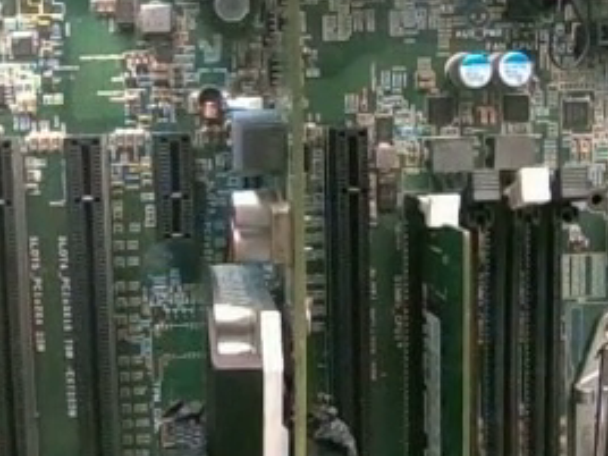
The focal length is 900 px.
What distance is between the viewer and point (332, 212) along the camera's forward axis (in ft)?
0.709

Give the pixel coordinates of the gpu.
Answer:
[248,409]

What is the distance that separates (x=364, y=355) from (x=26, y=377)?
0.269 feet

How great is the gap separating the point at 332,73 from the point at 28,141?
7.4 cm

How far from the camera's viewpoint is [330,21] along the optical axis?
0.212 m

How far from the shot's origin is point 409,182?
0.220m

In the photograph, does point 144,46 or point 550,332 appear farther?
point 550,332

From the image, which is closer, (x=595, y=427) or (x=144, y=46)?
(x=144, y=46)

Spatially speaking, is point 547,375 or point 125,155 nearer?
point 125,155

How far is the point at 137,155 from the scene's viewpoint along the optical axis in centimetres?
21.0

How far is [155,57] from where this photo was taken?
8.17 inches

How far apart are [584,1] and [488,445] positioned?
11.1cm

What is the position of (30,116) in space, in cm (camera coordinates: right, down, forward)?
(-6.5, -2.6, 20.5)

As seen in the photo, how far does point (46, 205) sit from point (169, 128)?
35 mm

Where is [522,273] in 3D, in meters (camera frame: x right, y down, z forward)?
(0.052, 0.011, 0.225)

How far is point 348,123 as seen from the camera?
21.7cm

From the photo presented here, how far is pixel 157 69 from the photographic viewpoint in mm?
208

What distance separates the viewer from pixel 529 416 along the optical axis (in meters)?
0.232
